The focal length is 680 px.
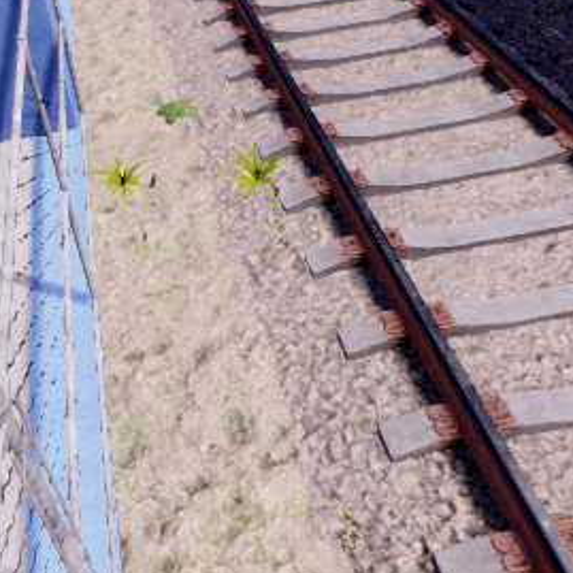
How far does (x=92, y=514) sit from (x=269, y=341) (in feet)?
5.38

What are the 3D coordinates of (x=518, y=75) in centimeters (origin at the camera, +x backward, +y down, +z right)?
(-668, -200, 211)

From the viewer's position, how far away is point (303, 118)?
6247 millimetres

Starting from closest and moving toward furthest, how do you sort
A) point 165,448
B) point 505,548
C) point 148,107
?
point 505,548 < point 165,448 < point 148,107

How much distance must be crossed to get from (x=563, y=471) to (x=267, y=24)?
5.70m

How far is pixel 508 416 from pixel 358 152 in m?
2.91

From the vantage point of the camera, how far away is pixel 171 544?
3762mm

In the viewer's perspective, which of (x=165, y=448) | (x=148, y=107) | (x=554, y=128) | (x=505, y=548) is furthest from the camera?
(x=148, y=107)

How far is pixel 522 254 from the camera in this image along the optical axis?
5.24m

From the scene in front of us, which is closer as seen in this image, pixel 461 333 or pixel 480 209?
pixel 461 333

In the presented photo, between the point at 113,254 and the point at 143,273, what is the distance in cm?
36

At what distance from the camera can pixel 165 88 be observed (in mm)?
7319

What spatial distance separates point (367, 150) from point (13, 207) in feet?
14.0

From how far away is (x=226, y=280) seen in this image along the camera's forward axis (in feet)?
17.1

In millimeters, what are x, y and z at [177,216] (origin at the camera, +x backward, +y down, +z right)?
(-5744, -618, -964)

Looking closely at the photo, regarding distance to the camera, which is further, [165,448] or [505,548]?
[165,448]

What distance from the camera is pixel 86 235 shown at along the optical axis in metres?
5.51

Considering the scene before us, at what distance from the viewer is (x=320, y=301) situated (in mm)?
4937

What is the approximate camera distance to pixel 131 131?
6.72m

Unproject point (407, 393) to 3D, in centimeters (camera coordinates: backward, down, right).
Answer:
(-436, 63, 69)

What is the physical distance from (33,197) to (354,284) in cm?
301

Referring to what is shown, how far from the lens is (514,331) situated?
4735 mm
